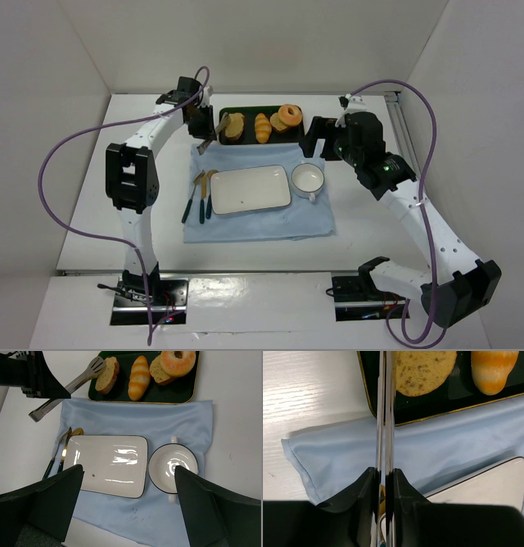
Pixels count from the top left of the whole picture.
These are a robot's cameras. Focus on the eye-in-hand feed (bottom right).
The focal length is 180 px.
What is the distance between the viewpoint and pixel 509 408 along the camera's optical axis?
0.235m

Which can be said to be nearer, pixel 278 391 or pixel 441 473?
pixel 278 391

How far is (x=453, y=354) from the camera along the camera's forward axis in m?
0.175

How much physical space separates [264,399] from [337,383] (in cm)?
7.3

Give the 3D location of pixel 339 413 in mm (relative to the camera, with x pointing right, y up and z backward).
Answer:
(-61, 40, -201)

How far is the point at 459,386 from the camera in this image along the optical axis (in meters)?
0.228

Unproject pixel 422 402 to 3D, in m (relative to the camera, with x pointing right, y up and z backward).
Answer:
(0.036, 0.057, -0.223)

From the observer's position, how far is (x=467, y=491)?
27.7 centimetres

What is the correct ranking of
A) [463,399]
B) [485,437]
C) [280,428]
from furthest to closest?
[485,437] → [463,399] → [280,428]

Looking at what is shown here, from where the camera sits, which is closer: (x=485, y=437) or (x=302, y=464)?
(x=302, y=464)

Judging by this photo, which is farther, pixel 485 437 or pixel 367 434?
pixel 485 437

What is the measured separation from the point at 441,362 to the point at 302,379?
14.0 centimetres

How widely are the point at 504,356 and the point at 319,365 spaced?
0.197 metres

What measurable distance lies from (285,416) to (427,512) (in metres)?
0.201

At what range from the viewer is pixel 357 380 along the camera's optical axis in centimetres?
19.5

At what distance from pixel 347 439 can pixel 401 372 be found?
0.288 ft

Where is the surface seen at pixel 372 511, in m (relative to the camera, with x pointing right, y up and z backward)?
(-0.013, -0.039, -0.112)

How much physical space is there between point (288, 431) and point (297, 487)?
73 millimetres

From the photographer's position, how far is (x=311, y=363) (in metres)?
0.177

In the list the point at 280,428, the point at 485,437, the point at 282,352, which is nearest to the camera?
the point at 282,352

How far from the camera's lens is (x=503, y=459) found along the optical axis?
276mm

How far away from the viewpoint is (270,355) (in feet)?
0.543

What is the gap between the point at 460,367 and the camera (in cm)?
22.0
